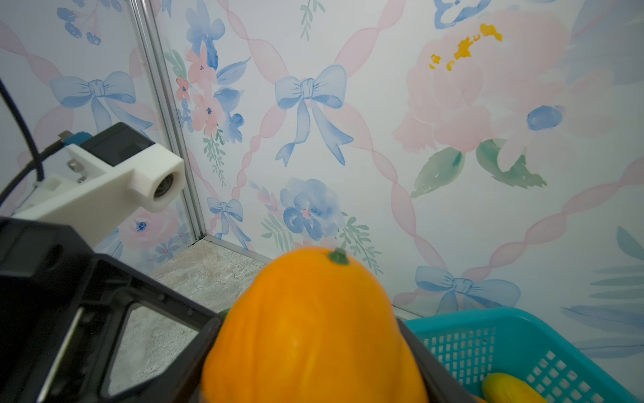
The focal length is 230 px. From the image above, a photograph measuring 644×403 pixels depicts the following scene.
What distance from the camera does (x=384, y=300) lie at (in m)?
0.080

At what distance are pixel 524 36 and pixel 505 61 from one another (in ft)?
0.084

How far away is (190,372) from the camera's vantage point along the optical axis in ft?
0.229

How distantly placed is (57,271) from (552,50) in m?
0.441

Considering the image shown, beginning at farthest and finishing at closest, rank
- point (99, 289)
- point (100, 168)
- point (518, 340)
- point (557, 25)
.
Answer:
point (518, 340), point (557, 25), point (100, 168), point (99, 289)

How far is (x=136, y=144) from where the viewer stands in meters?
0.136

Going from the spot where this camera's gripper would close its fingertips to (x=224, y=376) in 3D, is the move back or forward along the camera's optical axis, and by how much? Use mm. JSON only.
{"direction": "back", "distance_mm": 32}

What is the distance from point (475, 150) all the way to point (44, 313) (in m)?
0.420

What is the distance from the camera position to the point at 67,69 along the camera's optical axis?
1.399ft

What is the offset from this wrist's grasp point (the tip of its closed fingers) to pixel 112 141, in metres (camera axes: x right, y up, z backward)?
(-0.114, 0.083, -0.036)

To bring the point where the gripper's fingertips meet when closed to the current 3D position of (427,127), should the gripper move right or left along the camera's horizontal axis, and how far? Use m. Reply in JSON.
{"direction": "right", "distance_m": 0.178}

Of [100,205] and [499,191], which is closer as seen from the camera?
[100,205]

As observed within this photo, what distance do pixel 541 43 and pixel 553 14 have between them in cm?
2.5

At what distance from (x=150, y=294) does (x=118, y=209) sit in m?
0.059

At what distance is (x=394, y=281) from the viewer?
0.449 metres

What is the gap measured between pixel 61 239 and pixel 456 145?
1.311 ft

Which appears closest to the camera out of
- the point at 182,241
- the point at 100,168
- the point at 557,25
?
the point at 100,168

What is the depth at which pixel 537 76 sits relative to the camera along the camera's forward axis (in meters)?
0.264

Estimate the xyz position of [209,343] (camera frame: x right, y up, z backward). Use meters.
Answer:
(-0.035, -0.048, -0.081)

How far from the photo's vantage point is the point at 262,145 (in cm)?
49.3

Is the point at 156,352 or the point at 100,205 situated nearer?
the point at 100,205

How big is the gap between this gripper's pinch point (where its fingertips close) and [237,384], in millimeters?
41

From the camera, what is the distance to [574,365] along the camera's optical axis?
0.247m

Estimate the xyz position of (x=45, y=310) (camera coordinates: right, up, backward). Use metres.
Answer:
(-0.097, -0.038, -0.083)

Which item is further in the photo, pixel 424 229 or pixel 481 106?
pixel 424 229

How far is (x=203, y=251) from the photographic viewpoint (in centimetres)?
62.3

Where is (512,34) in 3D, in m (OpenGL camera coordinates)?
(0.240, 0.182, -0.263)
